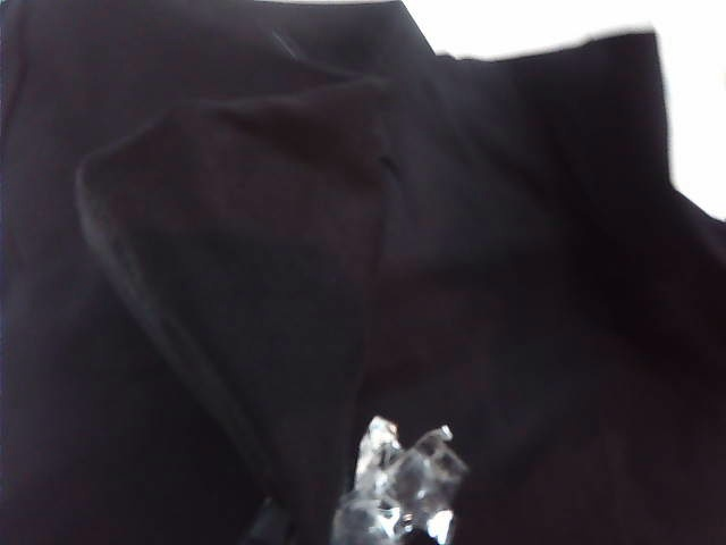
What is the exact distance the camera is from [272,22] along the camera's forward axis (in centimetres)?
31.0

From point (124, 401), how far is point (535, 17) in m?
0.459

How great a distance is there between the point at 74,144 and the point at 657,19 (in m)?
0.658

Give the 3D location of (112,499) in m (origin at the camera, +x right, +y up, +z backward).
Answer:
(-0.088, -0.076, -0.174)

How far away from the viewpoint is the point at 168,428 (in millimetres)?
190

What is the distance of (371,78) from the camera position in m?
0.324

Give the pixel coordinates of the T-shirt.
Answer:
(226,284)

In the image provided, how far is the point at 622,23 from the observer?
0.559 metres

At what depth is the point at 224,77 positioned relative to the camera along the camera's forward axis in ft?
0.928

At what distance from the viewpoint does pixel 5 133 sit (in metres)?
0.223

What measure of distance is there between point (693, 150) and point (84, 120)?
1.802 feet

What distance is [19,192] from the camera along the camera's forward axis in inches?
8.53

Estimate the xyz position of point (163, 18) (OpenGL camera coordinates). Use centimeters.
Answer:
(-11.2, 13.7, -27.8)

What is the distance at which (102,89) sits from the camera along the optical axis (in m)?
0.254

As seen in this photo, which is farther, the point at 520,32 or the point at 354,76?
the point at 520,32

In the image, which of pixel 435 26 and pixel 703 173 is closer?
pixel 435 26

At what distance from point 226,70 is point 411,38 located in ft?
0.441

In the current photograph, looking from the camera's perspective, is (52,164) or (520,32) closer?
(52,164)
